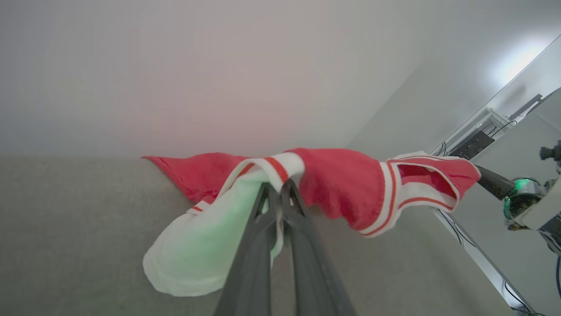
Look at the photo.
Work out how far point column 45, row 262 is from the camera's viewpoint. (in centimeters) 15.0 cm
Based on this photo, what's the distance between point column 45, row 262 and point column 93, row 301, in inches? 1.8 in
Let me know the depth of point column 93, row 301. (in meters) 0.151 m
